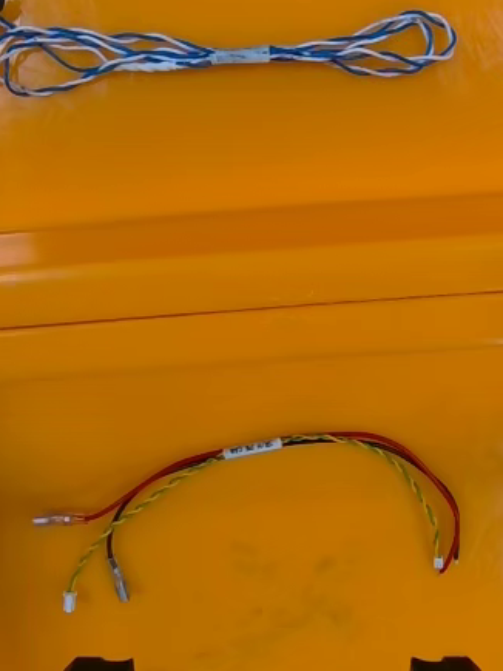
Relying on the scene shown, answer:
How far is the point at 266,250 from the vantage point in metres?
0.160

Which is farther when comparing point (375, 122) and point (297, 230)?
point (375, 122)

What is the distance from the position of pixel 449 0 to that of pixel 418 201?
62mm

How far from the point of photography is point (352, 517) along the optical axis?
251 mm

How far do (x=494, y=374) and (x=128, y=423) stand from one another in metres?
0.144

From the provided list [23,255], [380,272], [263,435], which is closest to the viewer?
[380,272]

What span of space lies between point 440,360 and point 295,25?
0.127m

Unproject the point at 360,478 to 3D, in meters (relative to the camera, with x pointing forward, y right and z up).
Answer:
(0.246, 0.045, -0.059)

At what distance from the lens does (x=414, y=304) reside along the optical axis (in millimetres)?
160

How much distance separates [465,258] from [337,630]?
0.190 metres

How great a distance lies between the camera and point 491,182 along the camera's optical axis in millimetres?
213

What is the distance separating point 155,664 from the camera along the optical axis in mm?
274

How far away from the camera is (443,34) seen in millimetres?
199

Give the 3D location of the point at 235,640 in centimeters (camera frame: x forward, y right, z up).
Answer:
(26.9, -0.8, -14.0)

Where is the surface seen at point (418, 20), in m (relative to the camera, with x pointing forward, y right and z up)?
(0.198, 0.053, 0.100)

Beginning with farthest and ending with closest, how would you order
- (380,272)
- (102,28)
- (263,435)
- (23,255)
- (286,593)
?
(286,593) → (263,435) → (102,28) → (23,255) → (380,272)

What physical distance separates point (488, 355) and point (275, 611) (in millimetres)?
145

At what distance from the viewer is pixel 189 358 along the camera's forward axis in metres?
0.165

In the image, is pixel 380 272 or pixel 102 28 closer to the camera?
pixel 380 272

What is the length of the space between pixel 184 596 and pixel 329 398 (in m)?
0.112

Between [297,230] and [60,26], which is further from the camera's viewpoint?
[60,26]

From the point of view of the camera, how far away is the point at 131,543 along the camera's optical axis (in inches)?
10.07

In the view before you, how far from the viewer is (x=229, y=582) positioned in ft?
0.855
